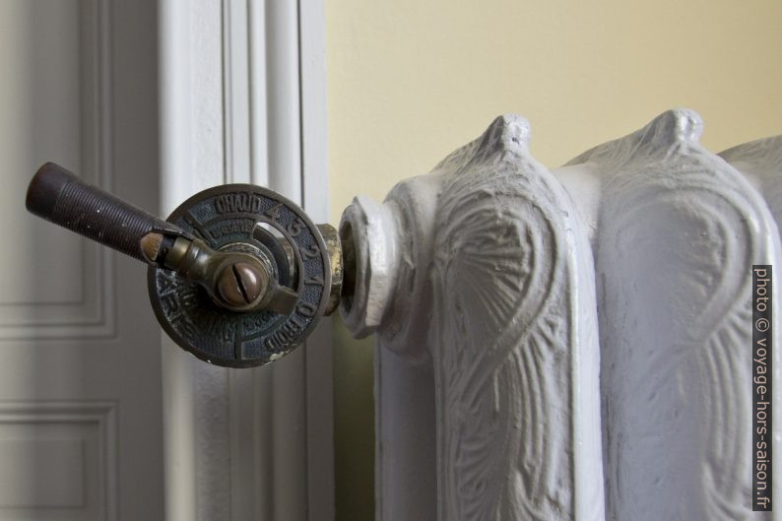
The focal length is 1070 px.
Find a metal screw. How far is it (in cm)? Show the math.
Position in the image: (241, 285)
Opposite edges: (218, 290), (267, 279)
Size in pixels = sqrt((267 - 218)^2 + (290 - 279)^2) = 50 px
Actual size: about 2.0 cm
Distance = focal length * actual size / size in pixels = 1070 * 2.0 / 50 = 42.8 cm
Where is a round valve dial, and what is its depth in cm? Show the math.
Position in the image: (264, 247)
Opposite edges: (213, 361), (278, 194)
Size in pixels = sqrt((278 - 213)^2 + (361 - 194)^2) = 179 px
Actual size: about 7.6 cm
Distance = focal length * actual size / size in pixels = 1070 * 7.6 / 179 = 45.4 cm
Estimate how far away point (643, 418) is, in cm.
46.4
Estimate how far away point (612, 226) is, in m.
0.47
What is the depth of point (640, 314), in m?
0.47
